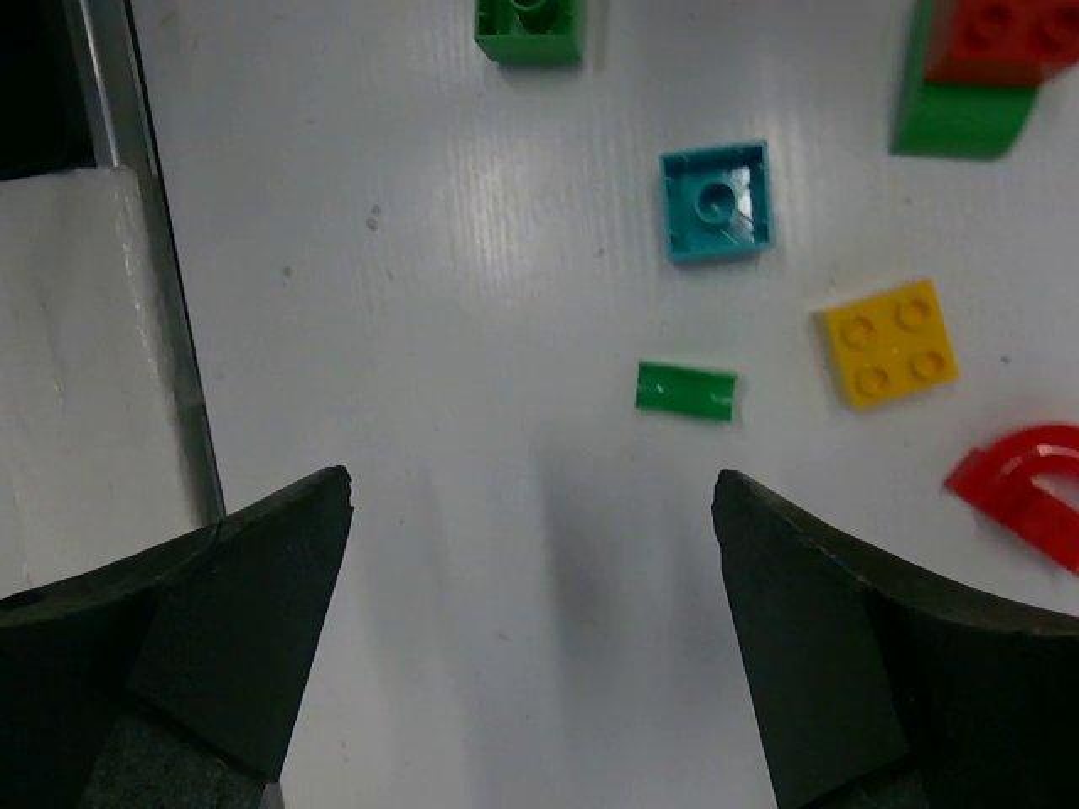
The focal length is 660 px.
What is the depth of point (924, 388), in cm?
19.9
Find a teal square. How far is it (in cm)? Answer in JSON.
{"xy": [717, 201], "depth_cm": 20.2}
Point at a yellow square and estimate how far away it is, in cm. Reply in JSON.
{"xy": [885, 344], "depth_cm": 19.9}
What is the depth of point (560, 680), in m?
0.254
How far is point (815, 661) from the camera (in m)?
0.090
